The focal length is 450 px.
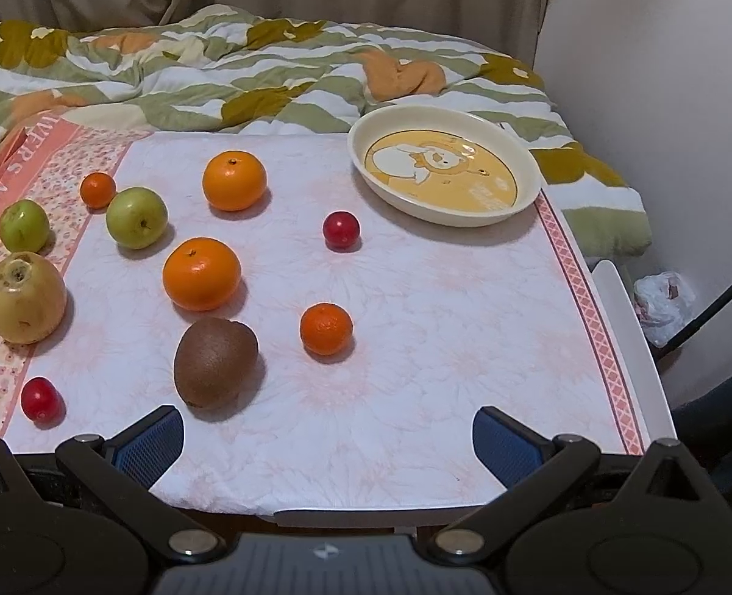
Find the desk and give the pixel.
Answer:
(440,306)

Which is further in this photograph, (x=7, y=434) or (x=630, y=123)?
(x=630, y=123)

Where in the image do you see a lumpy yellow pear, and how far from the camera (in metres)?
(24, 297), 0.261 metres

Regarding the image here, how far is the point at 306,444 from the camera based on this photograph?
0.905ft

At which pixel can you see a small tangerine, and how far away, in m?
[326, 328], 0.302 m

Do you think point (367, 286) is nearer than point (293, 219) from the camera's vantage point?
Yes

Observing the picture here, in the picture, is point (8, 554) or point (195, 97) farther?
point (195, 97)

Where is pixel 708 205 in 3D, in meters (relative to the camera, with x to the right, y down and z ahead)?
(0.667, -0.176, 0.681)

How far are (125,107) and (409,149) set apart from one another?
64.4 centimetres

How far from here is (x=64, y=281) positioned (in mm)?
333

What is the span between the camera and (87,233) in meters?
0.370

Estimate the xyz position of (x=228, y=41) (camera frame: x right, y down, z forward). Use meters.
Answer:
(-0.359, -0.699, 1.057)

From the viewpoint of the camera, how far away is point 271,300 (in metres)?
0.343

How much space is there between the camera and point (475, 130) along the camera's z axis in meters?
0.498

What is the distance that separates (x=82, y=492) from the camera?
0.066 m

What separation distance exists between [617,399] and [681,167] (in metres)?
0.723

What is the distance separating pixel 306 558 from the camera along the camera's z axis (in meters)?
0.053

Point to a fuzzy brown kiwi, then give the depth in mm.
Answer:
[215, 362], 265 mm

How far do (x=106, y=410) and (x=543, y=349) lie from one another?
12.92 inches

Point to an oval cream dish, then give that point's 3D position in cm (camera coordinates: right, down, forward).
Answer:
(444, 210), at (6.6, -7.3, 37.6)

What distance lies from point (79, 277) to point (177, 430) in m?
0.295

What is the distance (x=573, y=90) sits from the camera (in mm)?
1124
